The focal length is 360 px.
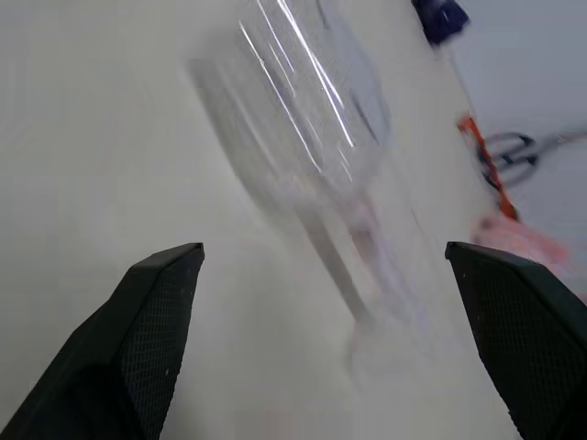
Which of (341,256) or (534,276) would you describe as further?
(341,256)

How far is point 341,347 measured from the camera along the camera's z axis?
0.661ft

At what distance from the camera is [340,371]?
19.5cm

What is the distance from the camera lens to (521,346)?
69 mm

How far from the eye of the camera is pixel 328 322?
0.655ft

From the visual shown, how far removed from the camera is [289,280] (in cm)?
18.4

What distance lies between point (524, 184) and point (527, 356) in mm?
719

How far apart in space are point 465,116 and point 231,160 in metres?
0.598

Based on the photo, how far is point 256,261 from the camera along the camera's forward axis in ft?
0.554

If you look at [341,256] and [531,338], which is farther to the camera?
[341,256]

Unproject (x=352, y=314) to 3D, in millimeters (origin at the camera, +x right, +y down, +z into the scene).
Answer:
(38, 58, 218)

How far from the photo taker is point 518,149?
0.648 meters

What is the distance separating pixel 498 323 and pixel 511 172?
2.297 ft

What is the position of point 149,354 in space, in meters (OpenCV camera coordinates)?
(-0.026, 0.025, 0.066)

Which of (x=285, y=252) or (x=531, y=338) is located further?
(x=285, y=252)

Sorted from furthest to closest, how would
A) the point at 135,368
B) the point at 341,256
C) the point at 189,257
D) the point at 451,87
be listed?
the point at 451,87
the point at 341,256
the point at 189,257
the point at 135,368

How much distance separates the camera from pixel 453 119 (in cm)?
57.8

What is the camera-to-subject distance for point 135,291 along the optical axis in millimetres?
67

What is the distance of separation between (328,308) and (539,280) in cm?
14.2

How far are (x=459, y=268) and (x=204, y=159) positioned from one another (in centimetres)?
11.8

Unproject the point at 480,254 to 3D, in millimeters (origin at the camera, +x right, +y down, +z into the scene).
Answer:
(45, 8, 84)

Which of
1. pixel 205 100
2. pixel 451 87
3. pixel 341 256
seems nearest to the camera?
pixel 205 100
